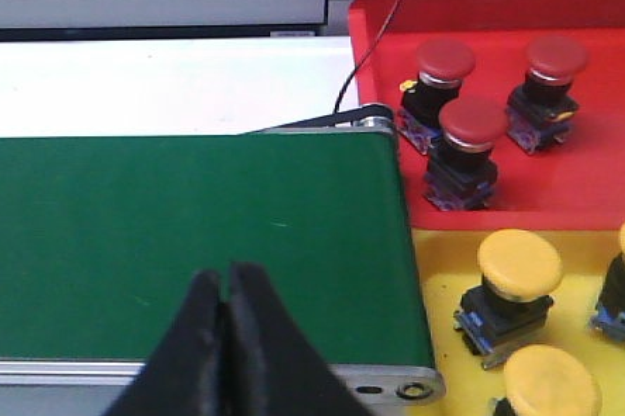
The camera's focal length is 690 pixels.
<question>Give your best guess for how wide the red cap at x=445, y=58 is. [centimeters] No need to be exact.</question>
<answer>Approx. 4 centimeters.</answer>
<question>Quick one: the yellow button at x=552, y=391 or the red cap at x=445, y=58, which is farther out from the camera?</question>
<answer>The red cap.</answer>
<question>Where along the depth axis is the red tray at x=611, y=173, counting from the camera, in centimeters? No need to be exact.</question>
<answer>Approx. 46 centimeters.</answer>
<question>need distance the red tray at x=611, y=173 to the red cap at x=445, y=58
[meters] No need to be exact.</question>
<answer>Approx. 0.14 meters.</answer>
